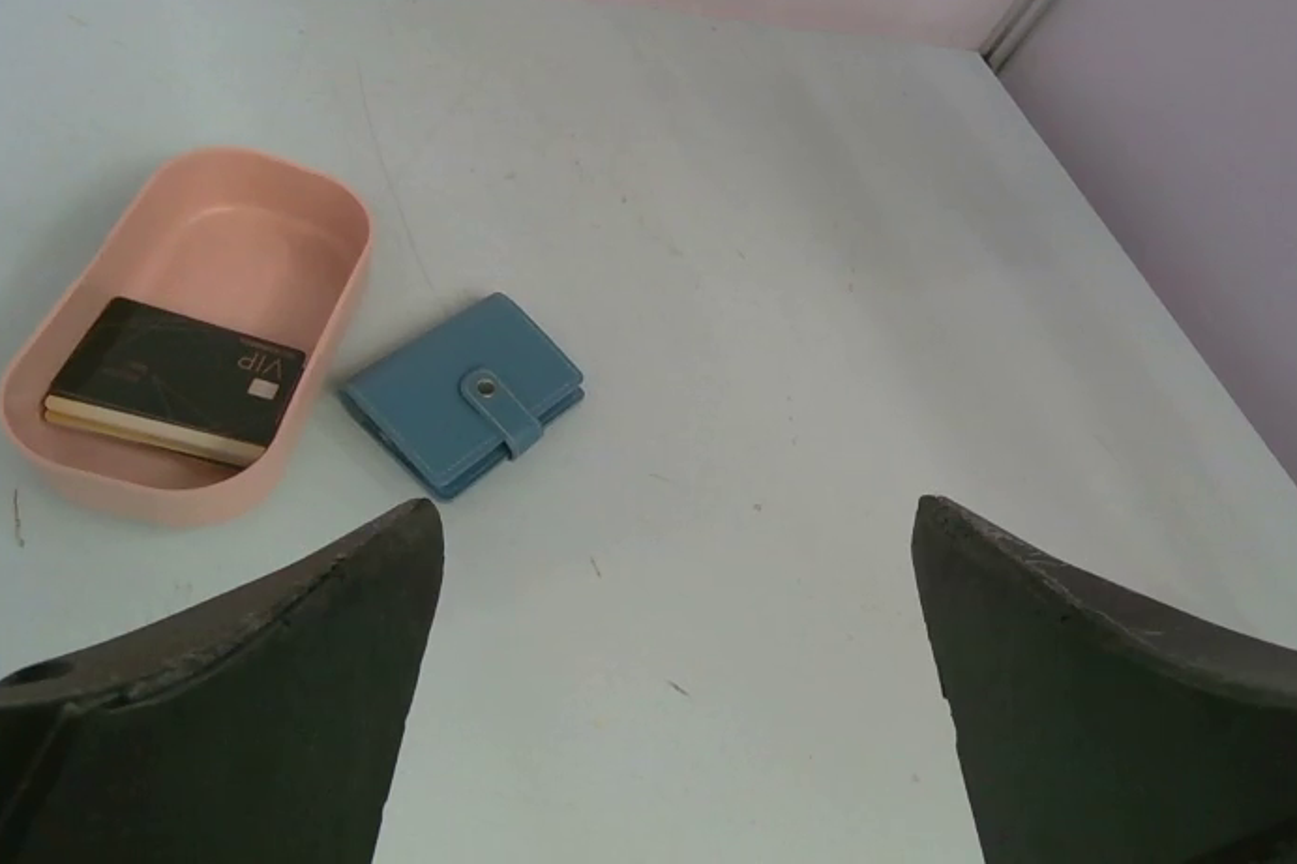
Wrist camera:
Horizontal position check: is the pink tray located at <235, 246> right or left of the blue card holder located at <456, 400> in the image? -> left
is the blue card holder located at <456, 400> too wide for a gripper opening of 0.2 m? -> no
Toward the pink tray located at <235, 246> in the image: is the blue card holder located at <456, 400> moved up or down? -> up
